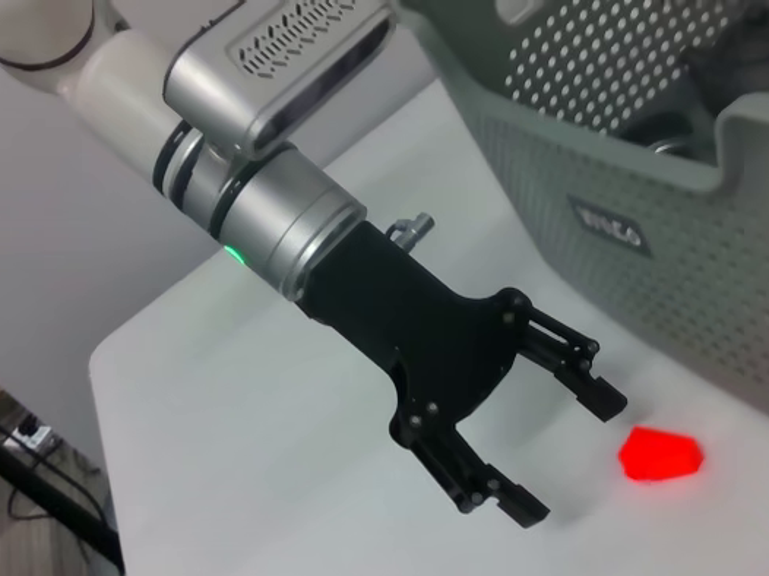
The physical length of the red block comes to roughly 0.038 m.
Of the red block and the grey-green storage bin, the one with the larger depth is the red block.
The estimated distance from the red block seen at x=660, y=455 to the grey-green storage bin seen at x=724, y=220 is 0.136 m.
The red block has a width of 0.024 m.
